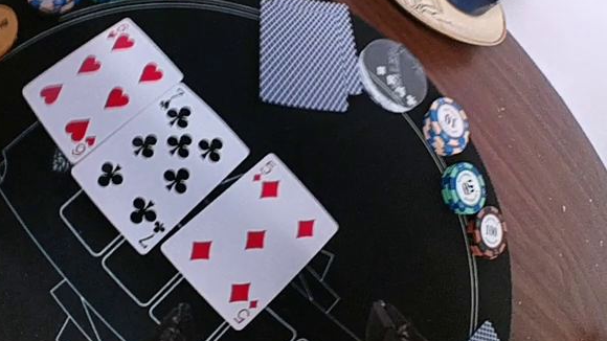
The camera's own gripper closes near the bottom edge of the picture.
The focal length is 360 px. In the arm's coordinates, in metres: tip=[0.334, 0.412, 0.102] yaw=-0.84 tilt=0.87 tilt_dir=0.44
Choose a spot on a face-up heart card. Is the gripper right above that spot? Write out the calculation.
Face-up heart card: at (108, 80)
Where the gripper would land: (229, 305)
Error right in the image ≈ -0.080 m
Error up in the image ≈ 0.122 m
Image right, in the arm's axes = (cos(yaw), sin(yaw)) = (cos(-0.84), sin(-0.84)) = (0.667, -0.745)
Image up, in the arm's axes = (-sin(yaw), cos(yaw)) = (0.745, 0.667)
Move = error right · image right + error up · image up = -0.080 · (0.667, -0.745) + 0.122 · (0.745, 0.667) = (0.038, 0.141) m
New position = tip + move = (0.334, 0.412) + (0.038, 0.141) = (0.372, 0.553) m
Distance to move = √(0.038² + 0.141²) = 0.146 m
Lined up (within 0.02 m)? 0.146 ≥ 0.02, so no
